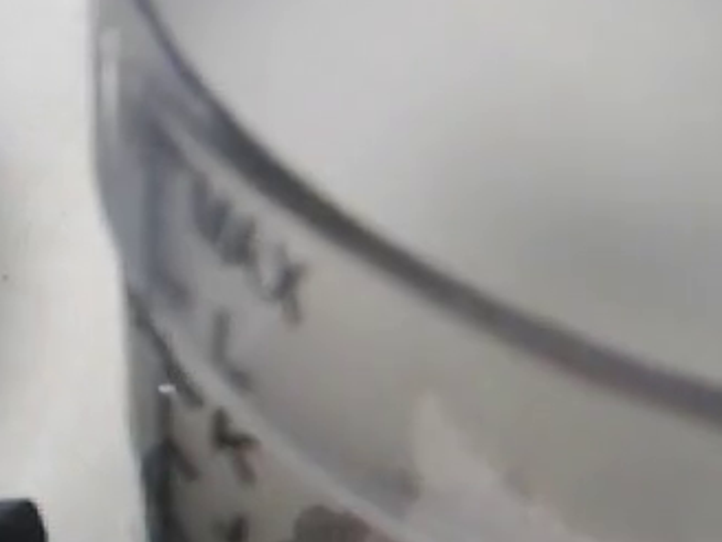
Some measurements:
the point at <91, 393> vs the point at <14, 23> nearer camera = point at <91, 393>
real distance the point at <14, 23> to the point at <20, 472> (inches) = 6
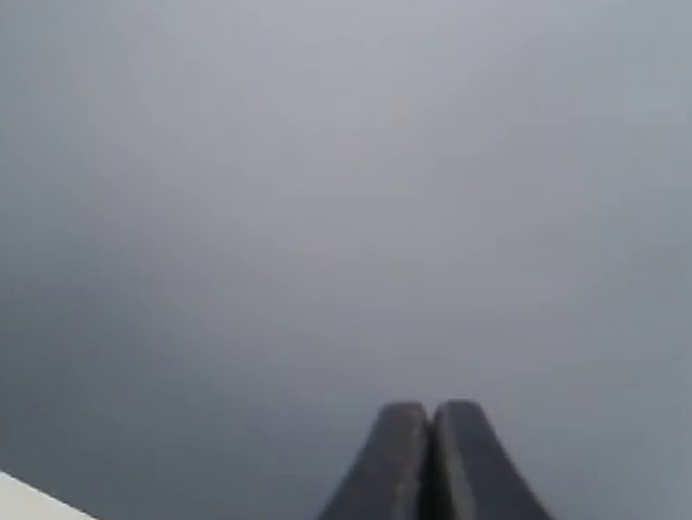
real distance the point at <654, 208> to the grey wall at <388, 109> (inches) = 13
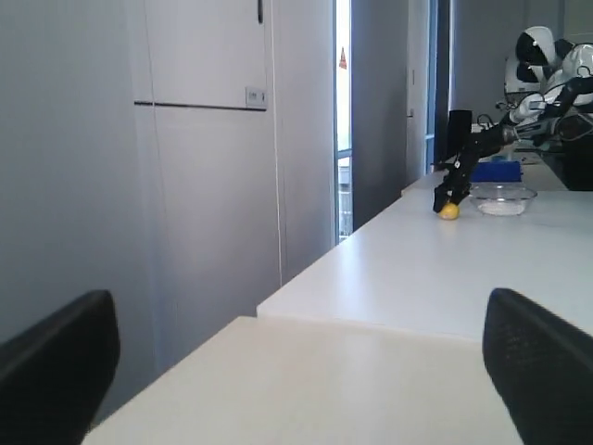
real distance the point at <512, 16> to the point at <171, 406> (inches) = 167
